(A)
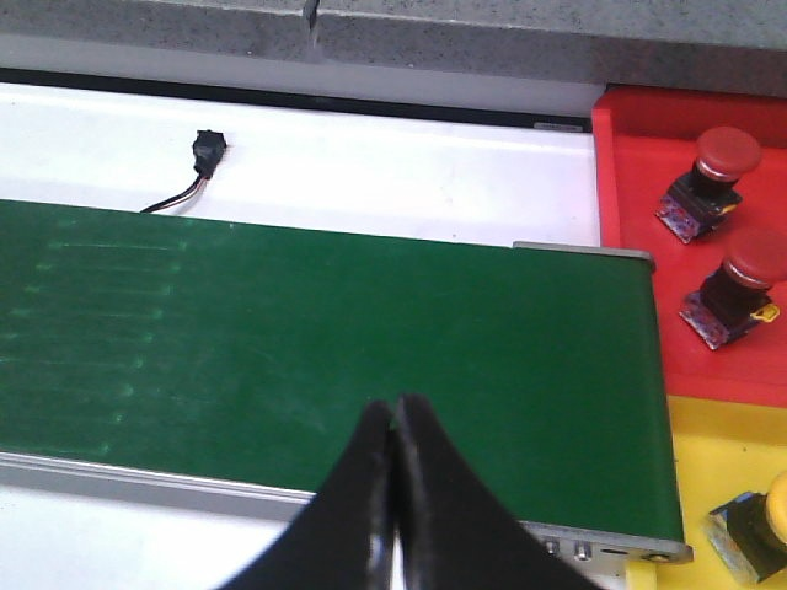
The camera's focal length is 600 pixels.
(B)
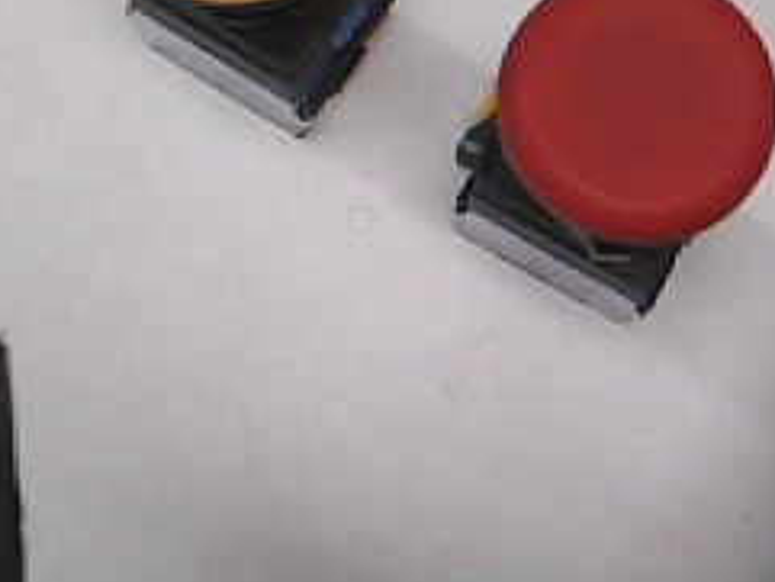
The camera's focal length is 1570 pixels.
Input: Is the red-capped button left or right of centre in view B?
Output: right
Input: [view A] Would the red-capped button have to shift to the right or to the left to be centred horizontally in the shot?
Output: left
